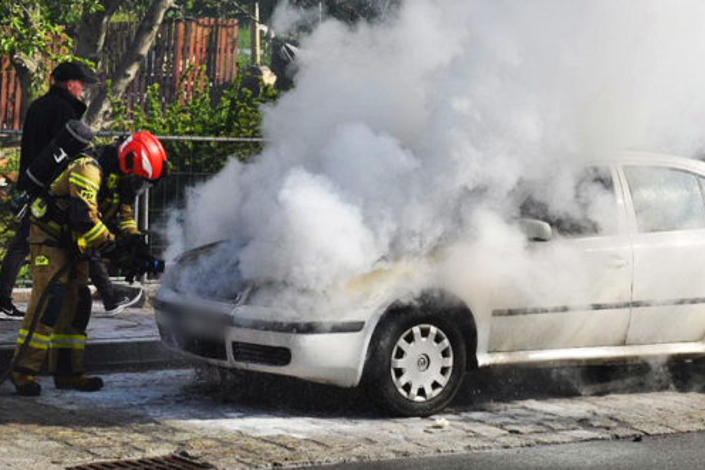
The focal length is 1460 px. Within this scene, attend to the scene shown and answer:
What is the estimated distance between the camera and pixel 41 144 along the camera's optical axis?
10.1m

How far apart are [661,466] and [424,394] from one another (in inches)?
62.3

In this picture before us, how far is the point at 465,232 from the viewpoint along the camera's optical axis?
846cm

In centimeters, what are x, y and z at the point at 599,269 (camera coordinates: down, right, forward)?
(20, 148, 871)

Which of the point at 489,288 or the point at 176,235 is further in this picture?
the point at 176,235

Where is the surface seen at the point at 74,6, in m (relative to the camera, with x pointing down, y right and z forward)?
(-2.85, -3.46, 18.38)

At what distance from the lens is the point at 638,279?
8833 mm

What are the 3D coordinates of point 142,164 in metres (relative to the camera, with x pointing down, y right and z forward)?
(-0.42, -1.23, 8.69)

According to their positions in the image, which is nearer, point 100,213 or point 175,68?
point 100,213

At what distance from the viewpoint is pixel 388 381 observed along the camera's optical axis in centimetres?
815

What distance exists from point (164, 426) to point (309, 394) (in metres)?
1.05

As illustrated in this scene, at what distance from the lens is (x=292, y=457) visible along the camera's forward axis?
7332 mm

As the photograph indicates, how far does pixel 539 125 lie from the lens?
8.76m

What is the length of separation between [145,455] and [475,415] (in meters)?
2.10

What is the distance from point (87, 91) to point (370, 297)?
12.2 metres

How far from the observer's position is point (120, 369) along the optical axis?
1028cm

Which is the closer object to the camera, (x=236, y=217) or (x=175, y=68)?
(x=236, y=217)

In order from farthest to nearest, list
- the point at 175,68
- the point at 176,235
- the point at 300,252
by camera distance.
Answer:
the point at 175,68 > the point at 176,235 > the point at 300,252

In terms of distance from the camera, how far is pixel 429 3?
9.45m

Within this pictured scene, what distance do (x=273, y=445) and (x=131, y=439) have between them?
0.75 metres

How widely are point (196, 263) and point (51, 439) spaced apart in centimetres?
158

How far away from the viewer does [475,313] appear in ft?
27.6

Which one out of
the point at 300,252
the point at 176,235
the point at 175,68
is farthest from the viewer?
the point at 175,68
